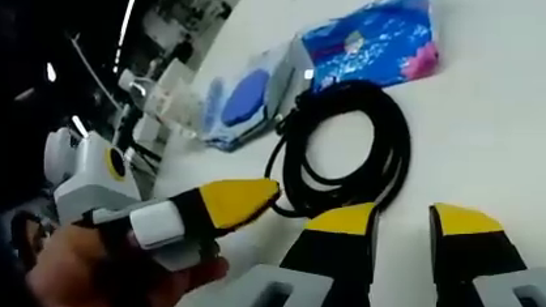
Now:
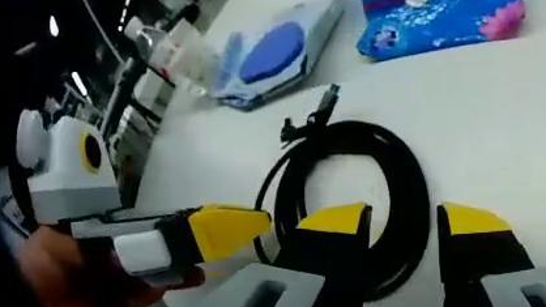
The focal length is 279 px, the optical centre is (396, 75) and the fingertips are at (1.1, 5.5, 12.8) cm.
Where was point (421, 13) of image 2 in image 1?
[356, 59]
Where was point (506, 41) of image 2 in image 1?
[424, 79]
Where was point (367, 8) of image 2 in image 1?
[313, 57]
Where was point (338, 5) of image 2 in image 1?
[291, 55]
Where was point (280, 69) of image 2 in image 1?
[251, 115]
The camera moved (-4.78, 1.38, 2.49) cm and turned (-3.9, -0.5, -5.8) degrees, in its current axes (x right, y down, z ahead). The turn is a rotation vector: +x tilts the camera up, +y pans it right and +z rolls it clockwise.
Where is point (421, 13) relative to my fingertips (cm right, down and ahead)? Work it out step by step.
Match in image 1: (356, 59)
Lens distortion: small
With the camera's turn undone = (356, 59) rotated by (3.9, 0.5, 5.8) degrees = (361, 36)
Parallax in x = 361 − 421 = -60 px
Pixels from centre = 361 − 396 = -35 px
Depth = (focal length × move right − pixels from centre × move ahead) / parallax = (279 × (-4.78) − (-35) × 2.49) / (-60) = (-1333.62 − (-87.15)) / (-60) = -1246.47 / (-60) = 20.8 cm
Right of the camera = (x − centre x) × depth / focal length = (421 − 396) × 20.8 / 279 = 1.9 cm
Down from the camera = (y − centre y) × depth / focal length = (13 − 75) × 20.8 / 279 = -4.6 cm
From the fingertips = (right, down, depth) − fingertips = (1.9, -4.6, 20.8) − (1.1, 5.5, 12.8) = (0.8, -10.1, 8.0) cm
Is that point where the fingertips would close? no
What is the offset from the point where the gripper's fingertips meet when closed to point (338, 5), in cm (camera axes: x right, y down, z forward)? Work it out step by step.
Match in image 1: (291, 55)
Lens distortion: too large to triangulate
Depth ≈ 25.1 cm
Right of the camera ≈ -5.4 cm
Down from the camera ≈ -6.5 cm
From the fingertips = (right, down, depth) − fingertips = (-5.4, -6.5, 25.1) − (1.1, 5.5, 12.8) = (-6.5, -12.0, 12.3) cm
Is that point where the fingertips would close? no
